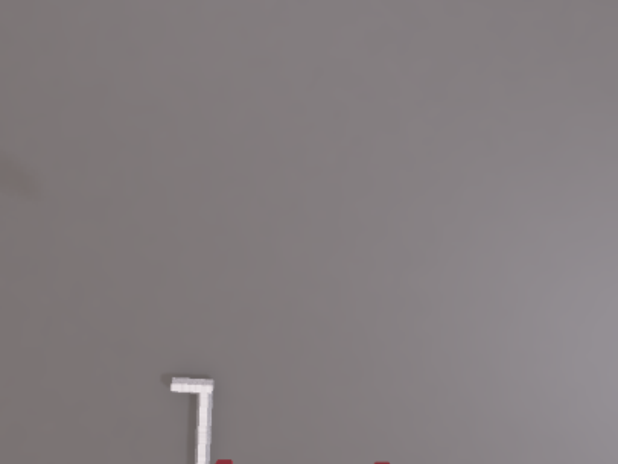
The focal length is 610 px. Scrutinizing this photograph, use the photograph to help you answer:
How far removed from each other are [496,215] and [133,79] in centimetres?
14.9

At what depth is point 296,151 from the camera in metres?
0.235

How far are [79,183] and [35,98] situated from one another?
3.5 centimetres

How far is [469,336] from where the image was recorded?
0.813ft

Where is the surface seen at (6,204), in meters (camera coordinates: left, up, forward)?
(0.116, 0.010, 0.236)

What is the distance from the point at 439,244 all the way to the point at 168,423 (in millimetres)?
132

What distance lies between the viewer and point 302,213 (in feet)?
0.784

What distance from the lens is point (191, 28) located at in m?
0.228

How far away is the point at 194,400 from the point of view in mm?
249

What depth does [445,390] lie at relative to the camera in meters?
0.251

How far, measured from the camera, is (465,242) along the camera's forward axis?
24.2 cm

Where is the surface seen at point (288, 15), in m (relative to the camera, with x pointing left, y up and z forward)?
(0.008, 0.080, 0.228)

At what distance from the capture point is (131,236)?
0.782 feet

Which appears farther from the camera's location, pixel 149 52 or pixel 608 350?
pixel 608 350

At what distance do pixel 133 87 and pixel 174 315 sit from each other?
8.9 cm
